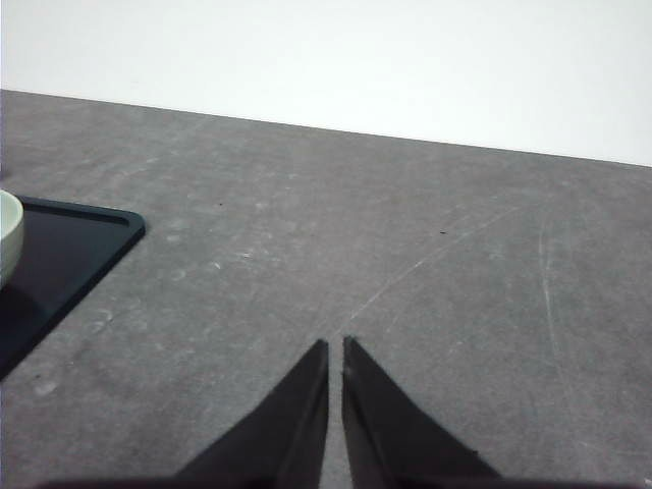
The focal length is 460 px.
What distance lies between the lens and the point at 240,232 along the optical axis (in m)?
0.42

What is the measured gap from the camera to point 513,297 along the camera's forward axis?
375 mm

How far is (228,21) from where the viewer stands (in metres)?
0.66

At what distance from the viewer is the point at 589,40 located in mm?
618

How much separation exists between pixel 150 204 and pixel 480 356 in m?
0.33

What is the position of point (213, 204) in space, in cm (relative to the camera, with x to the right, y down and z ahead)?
(-12.3, -3.9, 46.7)

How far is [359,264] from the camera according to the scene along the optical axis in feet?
1.31

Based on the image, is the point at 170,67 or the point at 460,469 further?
the point at 170,67

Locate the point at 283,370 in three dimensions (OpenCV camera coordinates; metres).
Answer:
(-0.032, 0.079, 0.288)

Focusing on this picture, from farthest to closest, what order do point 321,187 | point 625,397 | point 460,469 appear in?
point 321,187 > point 625,397 > point 460,469

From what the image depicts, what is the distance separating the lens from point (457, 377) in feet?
0.97

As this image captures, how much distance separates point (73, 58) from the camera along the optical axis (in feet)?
2.31

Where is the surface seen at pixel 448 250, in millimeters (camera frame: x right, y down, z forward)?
(107, 7, 432)

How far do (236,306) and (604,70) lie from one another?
0.60 m

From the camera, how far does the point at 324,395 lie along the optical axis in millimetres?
101

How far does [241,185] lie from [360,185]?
0.448 feet

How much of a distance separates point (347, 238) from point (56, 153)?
1.210 ft

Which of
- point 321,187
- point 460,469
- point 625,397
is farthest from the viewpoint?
point 321,187

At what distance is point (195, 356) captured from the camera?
0.29 m

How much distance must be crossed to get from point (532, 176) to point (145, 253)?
0.49 meters

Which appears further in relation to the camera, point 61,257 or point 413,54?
point 413,54

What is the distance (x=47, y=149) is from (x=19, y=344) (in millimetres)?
356

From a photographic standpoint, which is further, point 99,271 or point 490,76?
point 490,76
